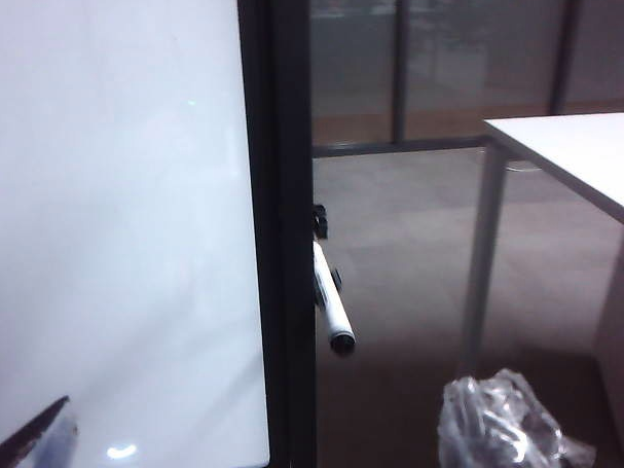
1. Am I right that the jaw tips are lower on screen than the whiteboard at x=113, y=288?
Yes.
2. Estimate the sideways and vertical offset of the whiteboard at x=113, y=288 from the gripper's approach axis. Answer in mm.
119 millimetres left, then 120 millimetres down.
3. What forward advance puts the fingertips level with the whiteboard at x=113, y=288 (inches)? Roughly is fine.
7 inches.
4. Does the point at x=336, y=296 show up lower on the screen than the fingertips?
No.
